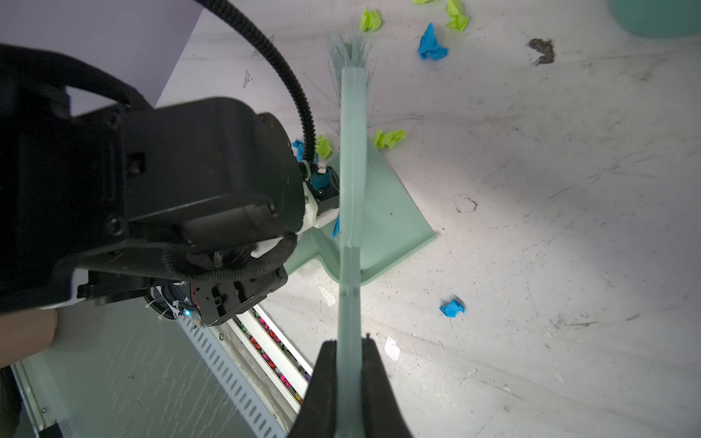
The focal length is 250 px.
Q1. Along the viewing direction, how far away is point (432, 193), in mm? Tell me briefly.
A1. 286 millimeters.

Q2. distance from point (246, 241) to the paper scraps at (432, 47), in mm? Tell me briefly.
A2. Just about 299 millimeters.

Q3. Report the depth value at the paper scraps at (432, 47). In mm, please. Answer in a sentence.
A3. That's 288 millimeters.

Q4. Tell me the distance from the viewpoint to point (136, 183). In mm, please. Tell me briefly.
A4. Maybe 85 millimeters.

Q5. Which sits further from the lens, point (246, 241) or point (595, 92)? Answer in a sentence.
A5. I think point (595, 92).

